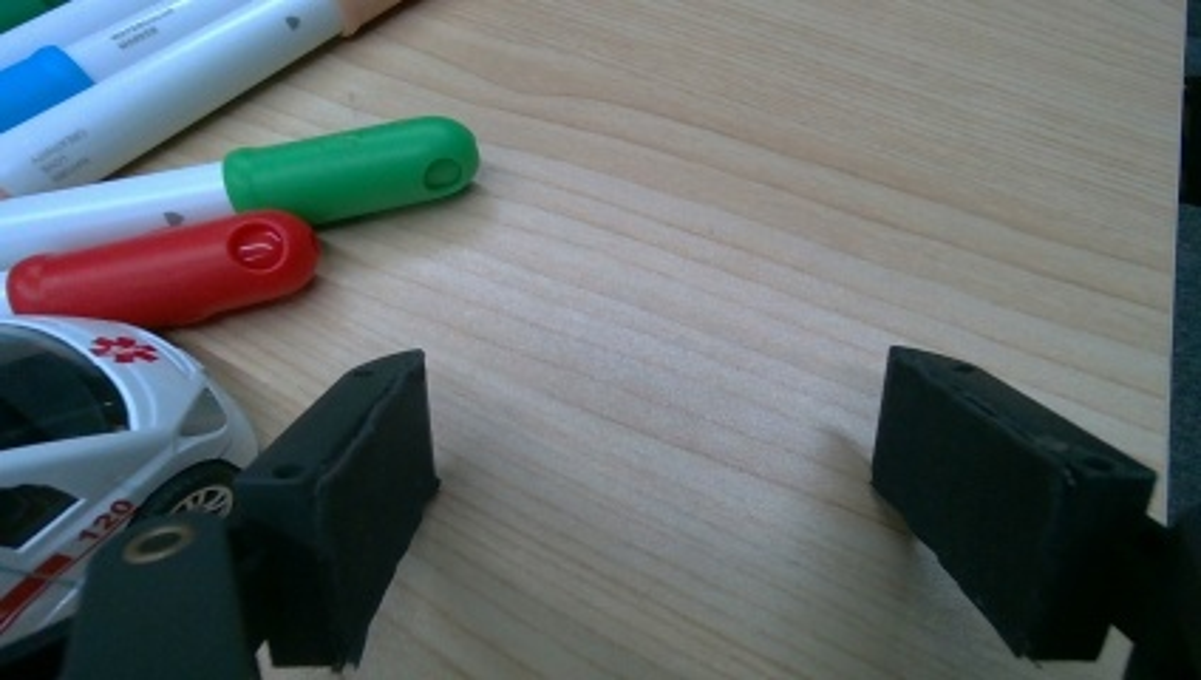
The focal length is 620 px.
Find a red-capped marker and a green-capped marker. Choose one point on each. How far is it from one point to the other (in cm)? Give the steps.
Red-capped marker: pixel (160, 279), depth ≈ 10.7 cm
Green-capped marker: pixel (332, 177), depth ≈ 11.9 cm
Offset in the image plane ≈ 3.3 cm
Depth offset = 11.9 − 10.7 = 1.2 cm
Distance = √(offset in the image plane² + depth offset²) = √(3.3² + 1.2²) = 3.5 cm
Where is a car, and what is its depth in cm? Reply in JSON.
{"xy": [126, 432], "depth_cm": 8.7}
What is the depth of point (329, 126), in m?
0.15
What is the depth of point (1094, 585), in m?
0.06
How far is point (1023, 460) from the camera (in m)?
0.06
